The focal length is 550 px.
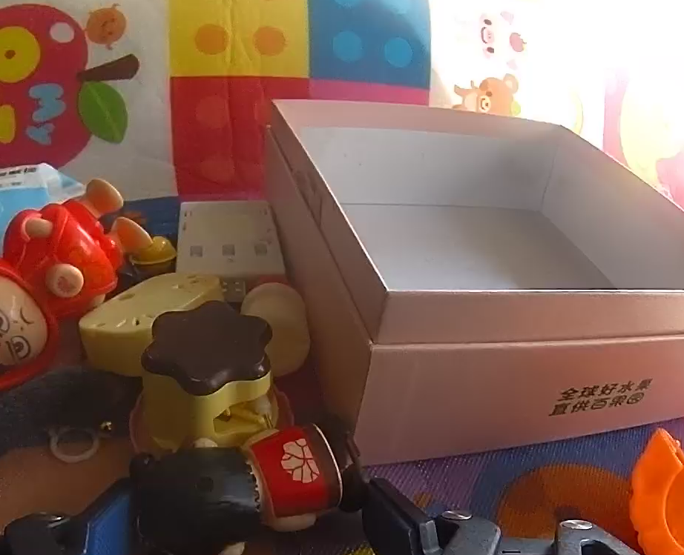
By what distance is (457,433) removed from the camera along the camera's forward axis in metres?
0.181

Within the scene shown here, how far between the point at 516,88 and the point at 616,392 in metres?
0.336

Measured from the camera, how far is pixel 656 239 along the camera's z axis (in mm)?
267

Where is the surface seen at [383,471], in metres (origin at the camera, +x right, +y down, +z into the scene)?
(0.015, 0.065, 0.179)

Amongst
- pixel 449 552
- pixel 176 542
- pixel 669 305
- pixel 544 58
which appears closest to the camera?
pixel 449 552

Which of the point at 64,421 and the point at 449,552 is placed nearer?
the point at 449,552

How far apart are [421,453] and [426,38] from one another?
342 mm

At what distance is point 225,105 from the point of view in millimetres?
369

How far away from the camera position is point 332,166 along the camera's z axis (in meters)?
0.326

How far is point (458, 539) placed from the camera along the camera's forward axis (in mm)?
91

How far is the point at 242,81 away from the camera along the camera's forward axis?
370 mm

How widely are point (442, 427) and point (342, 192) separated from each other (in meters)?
0.192

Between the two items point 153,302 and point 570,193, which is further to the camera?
point 570,193

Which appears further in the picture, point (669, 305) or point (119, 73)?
point (119, 73)

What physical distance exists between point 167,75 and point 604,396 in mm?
325

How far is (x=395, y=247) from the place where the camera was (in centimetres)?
30.5

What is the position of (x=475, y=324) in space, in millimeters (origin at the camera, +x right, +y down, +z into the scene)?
(39, 13, 158)

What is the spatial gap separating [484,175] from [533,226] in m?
0.046

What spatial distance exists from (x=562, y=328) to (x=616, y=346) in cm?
2.8

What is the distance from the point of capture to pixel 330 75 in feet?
1.285

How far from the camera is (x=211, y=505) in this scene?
131 millimetres

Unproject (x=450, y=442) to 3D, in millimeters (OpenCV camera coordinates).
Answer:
(39, 55, 183)

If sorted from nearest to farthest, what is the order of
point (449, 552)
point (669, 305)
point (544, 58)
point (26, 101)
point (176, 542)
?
point (449, 552)
point (176, 542)
point (669, 305)
point (26, 101)
point (544, 58)
